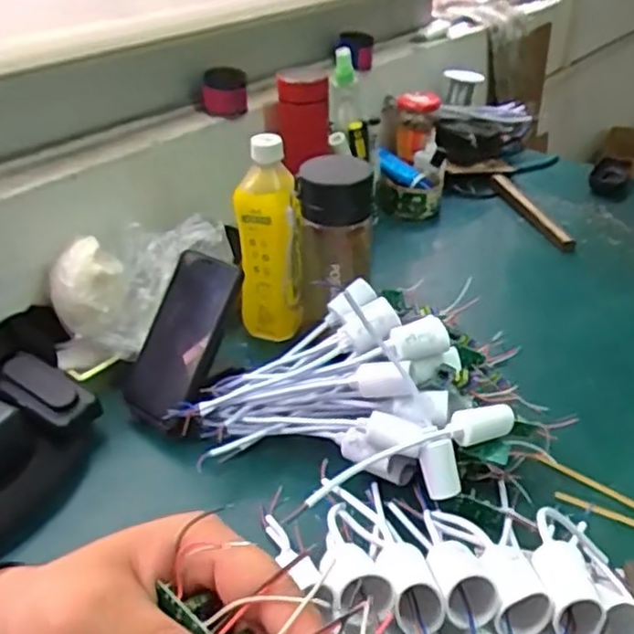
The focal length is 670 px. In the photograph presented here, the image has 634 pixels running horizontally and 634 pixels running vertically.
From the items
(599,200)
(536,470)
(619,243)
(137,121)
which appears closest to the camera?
(536,470)

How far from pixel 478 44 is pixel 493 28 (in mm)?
65

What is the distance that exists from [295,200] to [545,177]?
0.650 meters

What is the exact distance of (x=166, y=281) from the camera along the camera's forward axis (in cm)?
67.0

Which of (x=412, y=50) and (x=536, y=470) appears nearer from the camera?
(x=536, y=470)

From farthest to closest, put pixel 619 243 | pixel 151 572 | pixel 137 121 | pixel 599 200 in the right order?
pixel 599 200 → pixel 619 243 → pixel 137 121 → pixel 151 572

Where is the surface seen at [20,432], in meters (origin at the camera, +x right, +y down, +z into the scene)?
(-0.258, 0.100, 0.581)

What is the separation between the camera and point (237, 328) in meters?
0.793

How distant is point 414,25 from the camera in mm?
1133

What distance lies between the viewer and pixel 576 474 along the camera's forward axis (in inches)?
22.51

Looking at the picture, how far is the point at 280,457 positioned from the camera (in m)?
0.600

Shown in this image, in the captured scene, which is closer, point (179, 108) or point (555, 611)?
point (555, 611)

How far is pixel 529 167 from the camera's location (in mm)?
1155

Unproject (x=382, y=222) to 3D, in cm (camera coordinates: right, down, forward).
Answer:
(9.5, -13.7, 97.0)

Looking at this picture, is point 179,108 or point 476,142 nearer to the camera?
point 179,108

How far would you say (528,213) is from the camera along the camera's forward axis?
994 millimetres

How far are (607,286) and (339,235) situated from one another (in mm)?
384

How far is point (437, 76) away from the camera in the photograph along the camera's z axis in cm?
109.4

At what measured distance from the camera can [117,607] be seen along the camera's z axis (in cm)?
21.0

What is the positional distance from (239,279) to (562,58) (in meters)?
1.247

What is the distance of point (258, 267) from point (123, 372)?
0.558 ft

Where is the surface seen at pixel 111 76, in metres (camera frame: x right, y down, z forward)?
(-0.222, -0.261, 0.724)

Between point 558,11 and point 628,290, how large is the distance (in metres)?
0.892
